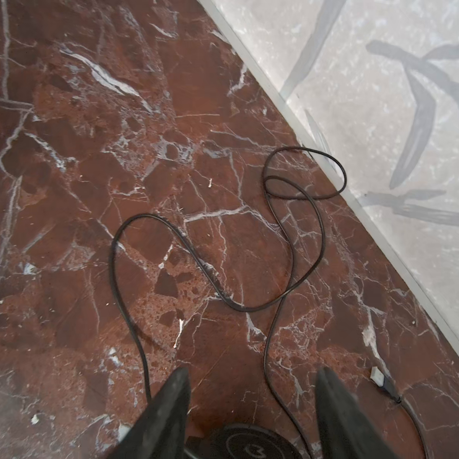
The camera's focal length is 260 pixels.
**Please report the distance between the fingertips and the plug at (380, 378). Measure in cm.**
30.9

